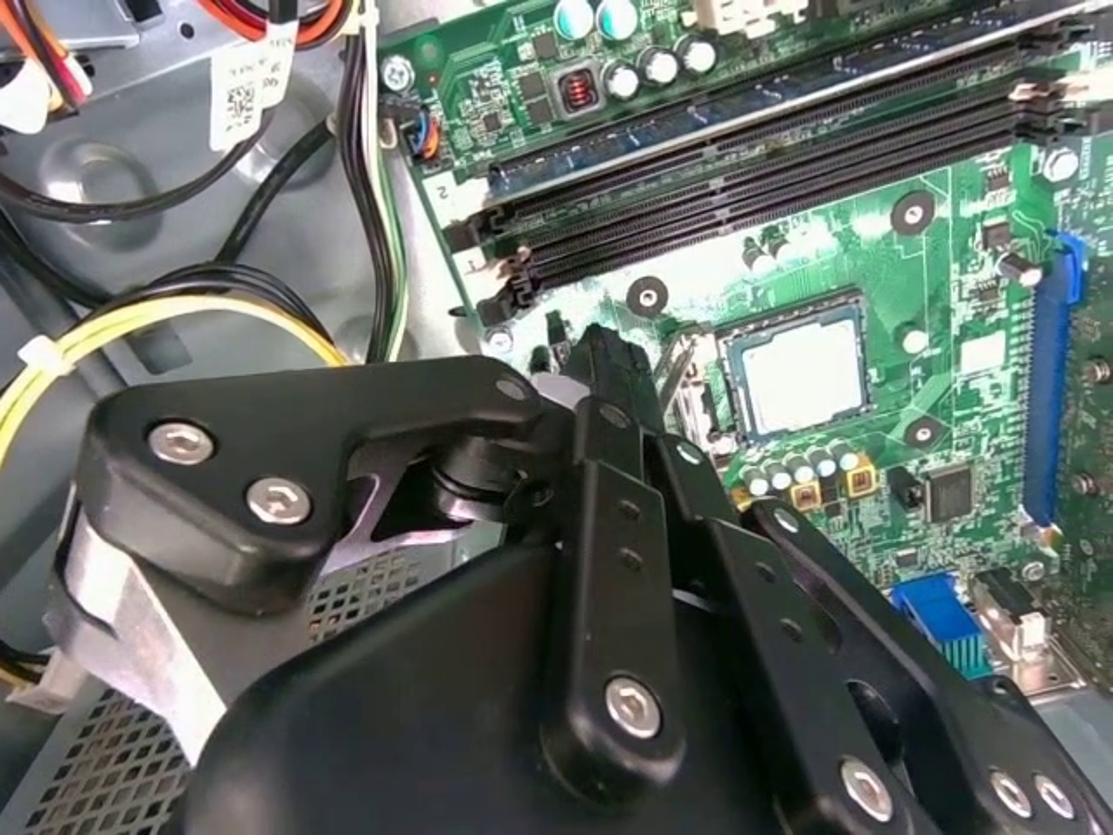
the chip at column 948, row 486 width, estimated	0.016 meters
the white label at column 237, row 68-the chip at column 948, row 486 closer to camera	the white label
